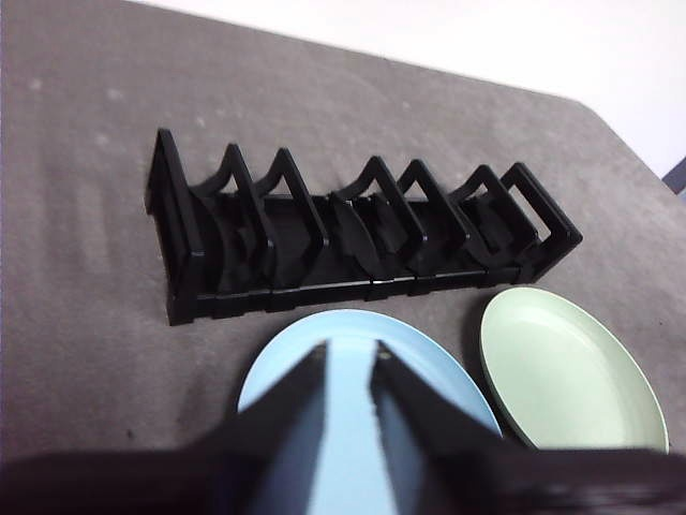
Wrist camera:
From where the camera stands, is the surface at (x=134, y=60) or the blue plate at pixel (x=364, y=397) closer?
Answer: the blue plate at pixel (x=364, y=397)
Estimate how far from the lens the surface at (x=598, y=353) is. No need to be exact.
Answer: 52 cm
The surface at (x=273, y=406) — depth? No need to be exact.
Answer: 9 cm
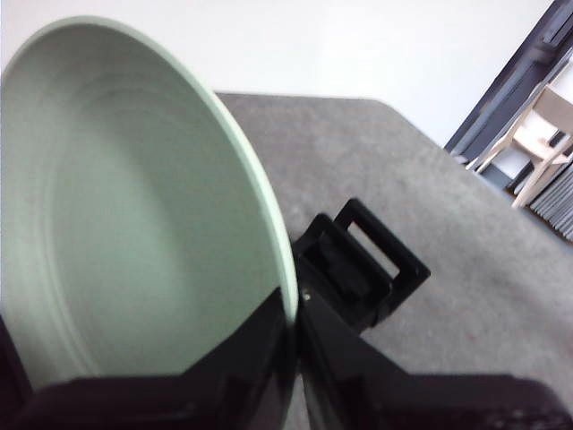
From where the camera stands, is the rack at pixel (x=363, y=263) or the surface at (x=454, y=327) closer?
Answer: the rack at pixel (x=363, y=263)
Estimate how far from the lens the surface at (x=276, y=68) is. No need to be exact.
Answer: 74 cm
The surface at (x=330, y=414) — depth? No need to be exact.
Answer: 8 cm
